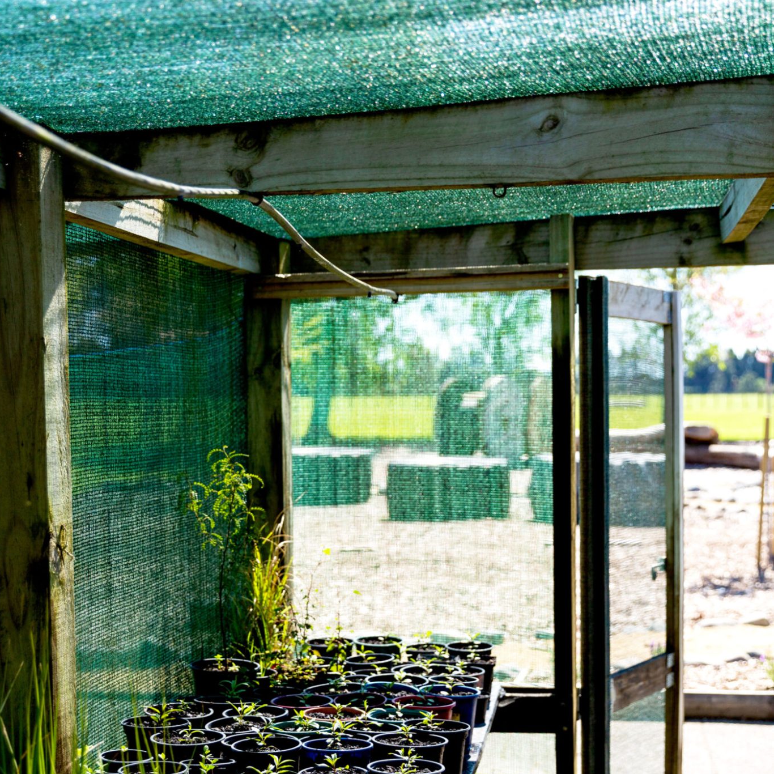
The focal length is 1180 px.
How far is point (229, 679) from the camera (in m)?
3.541
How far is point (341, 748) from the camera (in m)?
2.865
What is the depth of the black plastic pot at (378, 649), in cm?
408.2
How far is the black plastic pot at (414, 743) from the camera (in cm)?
291.2
